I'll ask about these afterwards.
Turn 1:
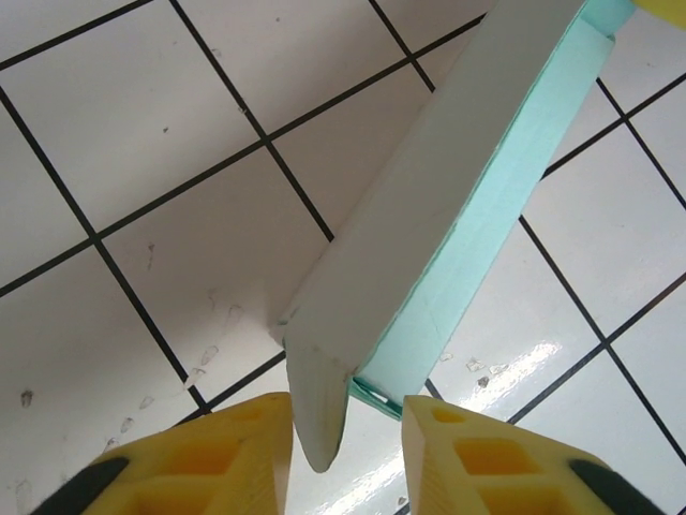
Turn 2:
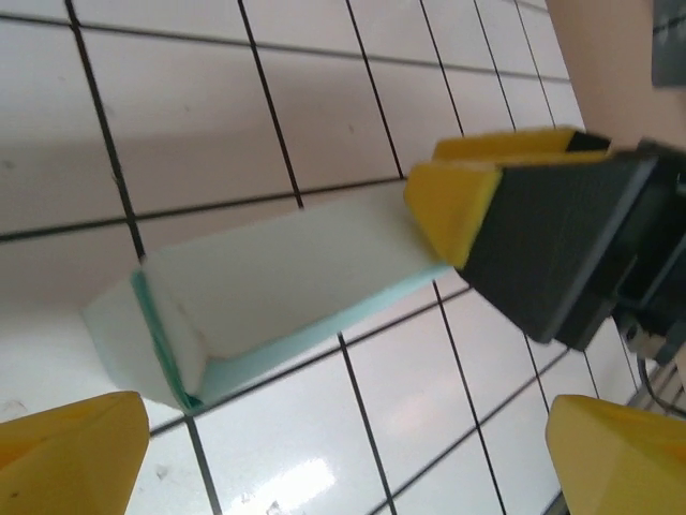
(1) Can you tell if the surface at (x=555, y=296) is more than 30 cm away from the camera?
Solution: No
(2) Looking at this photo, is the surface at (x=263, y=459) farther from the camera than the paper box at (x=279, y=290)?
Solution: Yes
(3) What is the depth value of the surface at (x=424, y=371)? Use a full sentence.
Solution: In camera coordinates, the surface at (x=424, y=371) has a depth of 30.3 cm.
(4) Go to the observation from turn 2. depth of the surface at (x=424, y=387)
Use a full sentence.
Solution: The camera sees the surface at (x=424, y=387) at a depth of 30.0 cm.
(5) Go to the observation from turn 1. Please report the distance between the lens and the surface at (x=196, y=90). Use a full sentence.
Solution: The depth of the surface at (x=196, y=90) is 22.6 cm.
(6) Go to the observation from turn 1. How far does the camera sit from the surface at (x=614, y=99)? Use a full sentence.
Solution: The surface at (x=614, y=99) lies at roughly 26.5 cm from the camera.
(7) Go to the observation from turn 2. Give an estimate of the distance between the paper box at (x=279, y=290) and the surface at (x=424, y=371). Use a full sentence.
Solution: The distance separating the paper box at (x=279, y=290) and the surface at (x=424, y=371) is roughly 21.9 cm.
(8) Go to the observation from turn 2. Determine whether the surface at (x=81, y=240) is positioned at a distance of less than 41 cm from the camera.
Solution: Yes
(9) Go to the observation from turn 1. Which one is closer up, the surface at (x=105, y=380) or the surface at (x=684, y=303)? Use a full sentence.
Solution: Between the surface at (x=105, y=380) and the surface at (x=684, y=303), the one that comes first in depth is the surface at (x=105, y=380).
